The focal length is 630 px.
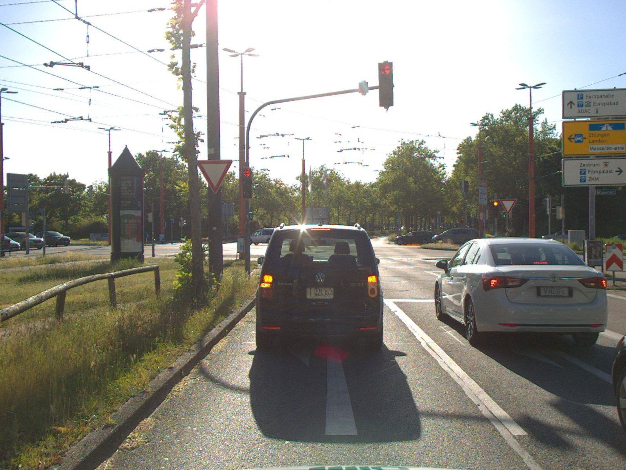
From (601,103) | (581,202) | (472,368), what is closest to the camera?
(472,368)

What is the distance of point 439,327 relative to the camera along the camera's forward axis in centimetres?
1039

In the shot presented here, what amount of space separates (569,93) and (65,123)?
1775cm

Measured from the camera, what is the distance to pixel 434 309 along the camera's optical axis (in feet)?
42.4

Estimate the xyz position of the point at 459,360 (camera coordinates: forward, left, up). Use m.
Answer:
(7.71, -1.80, -1.47)

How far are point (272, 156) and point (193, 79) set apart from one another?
66.5ft

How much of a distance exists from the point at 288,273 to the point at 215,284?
18.9ft

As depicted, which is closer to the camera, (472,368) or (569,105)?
(472,368)

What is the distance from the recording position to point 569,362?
25.0 feet

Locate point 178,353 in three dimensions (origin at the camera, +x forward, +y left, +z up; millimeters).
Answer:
(7408, 1572, -1311)

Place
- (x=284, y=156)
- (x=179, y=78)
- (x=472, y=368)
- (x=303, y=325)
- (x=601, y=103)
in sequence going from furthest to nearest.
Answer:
1. (x=284, y=156)
2. (x=601, y=103)
3. (x=179, y=78)
4. (x=303, y=325)
5. (x=472, y=368)

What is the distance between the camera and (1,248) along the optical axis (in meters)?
50.7

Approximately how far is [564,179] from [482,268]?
50.0 ft

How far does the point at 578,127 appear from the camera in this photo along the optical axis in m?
22.2

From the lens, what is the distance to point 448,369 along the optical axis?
726cm

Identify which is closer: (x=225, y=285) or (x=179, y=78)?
(x=179, y=78)

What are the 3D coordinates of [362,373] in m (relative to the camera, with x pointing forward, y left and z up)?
(7.37, -0.58, -1.54)

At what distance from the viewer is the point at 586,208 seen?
68.4m

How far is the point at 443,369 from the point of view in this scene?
731 centimetres

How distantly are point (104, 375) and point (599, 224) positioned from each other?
71748mm

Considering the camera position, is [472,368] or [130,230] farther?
[130,230]

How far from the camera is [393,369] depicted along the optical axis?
7.38 m

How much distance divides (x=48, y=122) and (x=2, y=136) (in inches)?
1283
